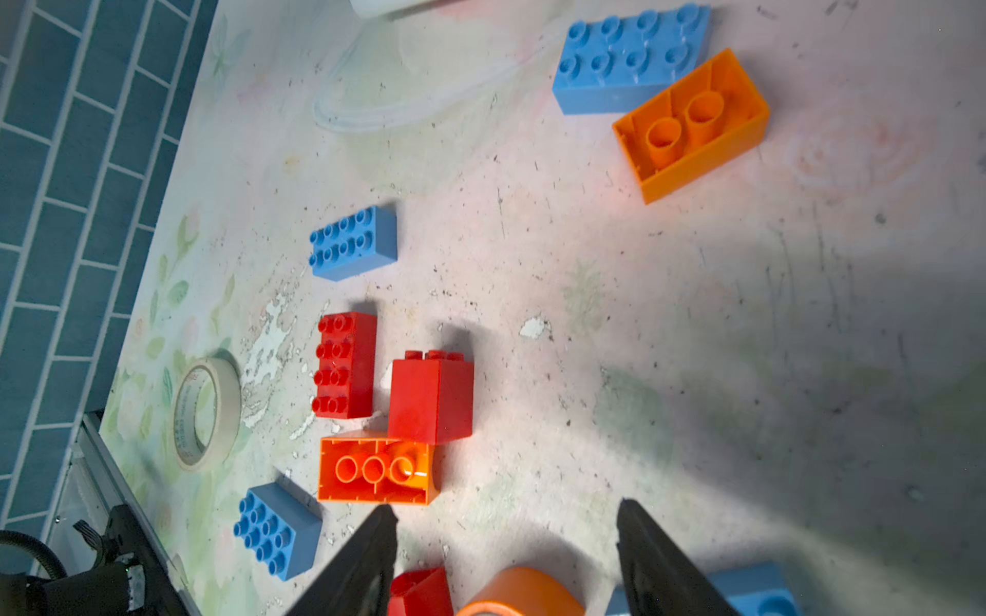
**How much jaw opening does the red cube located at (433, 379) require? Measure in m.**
0.043 metres.

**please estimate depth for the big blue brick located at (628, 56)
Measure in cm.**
15.5 centimetres.

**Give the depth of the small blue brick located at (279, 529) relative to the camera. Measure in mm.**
234 millimetres.

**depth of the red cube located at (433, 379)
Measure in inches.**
6.7 inches.

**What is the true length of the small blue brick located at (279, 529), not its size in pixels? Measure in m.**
0.067 metres.

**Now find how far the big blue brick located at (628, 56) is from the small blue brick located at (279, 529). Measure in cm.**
32.8 centimetres.

